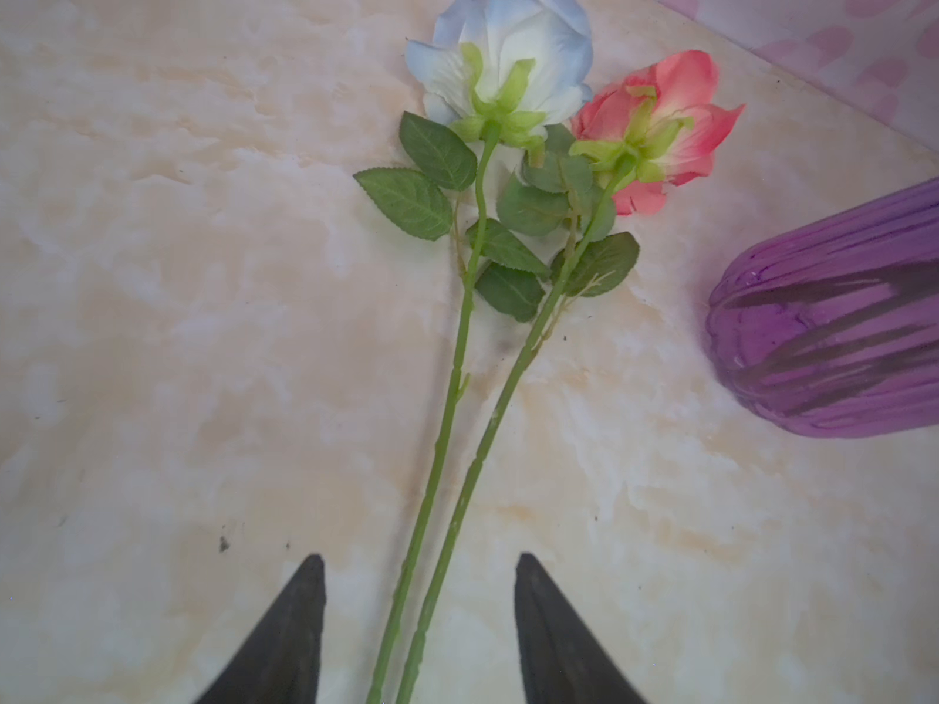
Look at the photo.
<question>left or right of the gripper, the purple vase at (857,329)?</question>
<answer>right</answer>
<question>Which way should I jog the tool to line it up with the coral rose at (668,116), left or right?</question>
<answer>right</answer>
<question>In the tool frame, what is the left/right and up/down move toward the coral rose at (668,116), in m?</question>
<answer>right: 0.138 m, up: 0.099 m</answer>
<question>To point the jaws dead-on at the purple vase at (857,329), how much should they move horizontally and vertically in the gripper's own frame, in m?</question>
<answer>right: 0.186 m, up: 0.022 m</answer>
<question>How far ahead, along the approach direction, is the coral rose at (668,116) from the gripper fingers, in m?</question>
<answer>about 0.180 m</answer>
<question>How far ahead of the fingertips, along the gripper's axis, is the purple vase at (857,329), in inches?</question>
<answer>about 3.4 in</answer>
